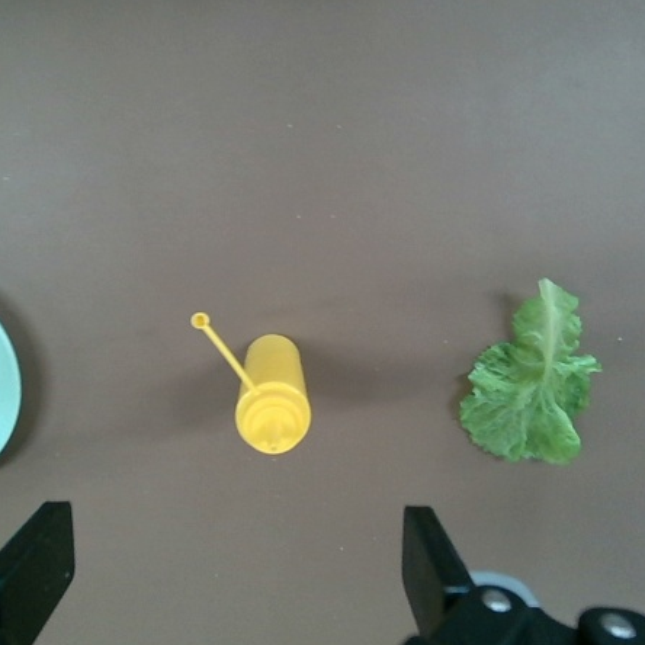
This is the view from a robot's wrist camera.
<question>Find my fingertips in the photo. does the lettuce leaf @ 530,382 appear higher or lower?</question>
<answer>higher</answer>
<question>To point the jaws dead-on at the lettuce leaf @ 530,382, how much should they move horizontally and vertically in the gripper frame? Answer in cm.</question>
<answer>right: 22.6cm, then down: 3.6cm</answer>
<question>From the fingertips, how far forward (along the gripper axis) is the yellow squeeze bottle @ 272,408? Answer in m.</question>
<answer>0.179m</answer>
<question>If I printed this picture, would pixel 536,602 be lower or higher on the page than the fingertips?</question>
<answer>lower</answer>
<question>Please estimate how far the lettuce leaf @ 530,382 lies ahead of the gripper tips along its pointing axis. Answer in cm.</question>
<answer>30.8cm</answer>
